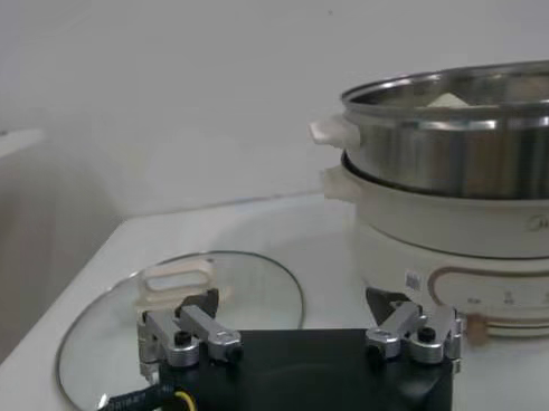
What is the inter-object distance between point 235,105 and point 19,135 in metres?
0.35

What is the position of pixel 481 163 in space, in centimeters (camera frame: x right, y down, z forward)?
(15.7, -3.2, 27.8)

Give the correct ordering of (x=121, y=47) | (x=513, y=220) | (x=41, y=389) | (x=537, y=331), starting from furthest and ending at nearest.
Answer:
(x=121, y=47) → (x=41, y=389) → (x=537, y=331) → (x=513, y=220)

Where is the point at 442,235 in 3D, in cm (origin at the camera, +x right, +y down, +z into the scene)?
(14.7, 2.6, 32.1)

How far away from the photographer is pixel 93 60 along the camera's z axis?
63.4 cm

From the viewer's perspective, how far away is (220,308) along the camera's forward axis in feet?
1.46

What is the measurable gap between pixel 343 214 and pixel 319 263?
153 mm

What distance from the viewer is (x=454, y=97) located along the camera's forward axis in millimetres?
442

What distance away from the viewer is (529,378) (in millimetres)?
305

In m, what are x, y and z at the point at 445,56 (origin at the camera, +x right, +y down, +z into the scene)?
(0.303, -0.263, 0.647)

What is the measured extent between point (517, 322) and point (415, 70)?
482 millimetres

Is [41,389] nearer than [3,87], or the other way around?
[41,389]

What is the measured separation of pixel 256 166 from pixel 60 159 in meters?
0.37

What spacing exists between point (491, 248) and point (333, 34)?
46.8 centimetres

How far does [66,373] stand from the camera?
37.7cm

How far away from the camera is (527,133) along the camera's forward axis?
25.9cm

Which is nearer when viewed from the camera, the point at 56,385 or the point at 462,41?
the point at 56,385

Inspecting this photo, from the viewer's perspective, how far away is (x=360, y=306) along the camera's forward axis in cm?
41.5

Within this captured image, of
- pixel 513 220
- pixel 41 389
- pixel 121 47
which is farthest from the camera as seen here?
pixel 121 47

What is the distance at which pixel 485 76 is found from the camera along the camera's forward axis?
47.5cm

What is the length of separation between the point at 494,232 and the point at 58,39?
703 mm

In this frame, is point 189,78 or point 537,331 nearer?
point 537,331

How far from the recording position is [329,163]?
718mm
